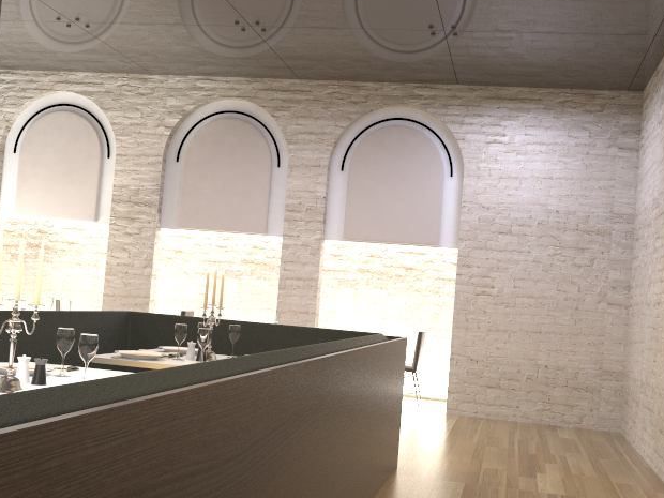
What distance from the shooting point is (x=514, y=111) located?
36.4ft

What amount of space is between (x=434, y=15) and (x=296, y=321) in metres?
4.32

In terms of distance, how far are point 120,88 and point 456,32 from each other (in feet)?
16.0

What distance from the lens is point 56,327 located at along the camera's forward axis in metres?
6.30

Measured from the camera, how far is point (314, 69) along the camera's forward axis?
11005 mm

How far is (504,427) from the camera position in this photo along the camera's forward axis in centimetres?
1017

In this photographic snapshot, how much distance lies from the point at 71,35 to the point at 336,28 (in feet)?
10.2

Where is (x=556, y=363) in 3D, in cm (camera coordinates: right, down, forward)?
(255, 130, 1082)

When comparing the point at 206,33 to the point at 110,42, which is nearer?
the point at 206,33

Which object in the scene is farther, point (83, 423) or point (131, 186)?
point (131, 186)

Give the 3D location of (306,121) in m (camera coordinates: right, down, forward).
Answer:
(-0.31, -1.55, 11.56)

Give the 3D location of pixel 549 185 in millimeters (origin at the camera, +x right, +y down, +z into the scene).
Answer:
(2507, -728, 10959)

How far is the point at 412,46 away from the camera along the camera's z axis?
9.71 meters

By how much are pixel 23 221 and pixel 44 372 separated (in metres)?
10.3

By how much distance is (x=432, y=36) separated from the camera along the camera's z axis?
9307 mm

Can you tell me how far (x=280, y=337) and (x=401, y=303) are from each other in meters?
5.59

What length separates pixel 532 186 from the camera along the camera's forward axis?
36.1 ft

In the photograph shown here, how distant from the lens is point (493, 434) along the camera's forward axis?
9.57 metres

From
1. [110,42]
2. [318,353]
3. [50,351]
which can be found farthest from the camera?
[110,42]

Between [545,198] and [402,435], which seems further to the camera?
[545,198]

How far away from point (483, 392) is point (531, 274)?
146cm

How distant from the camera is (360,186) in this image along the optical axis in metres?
11.5

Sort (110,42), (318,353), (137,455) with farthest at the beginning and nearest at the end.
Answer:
(110,42) > (318,353) > (137,455)
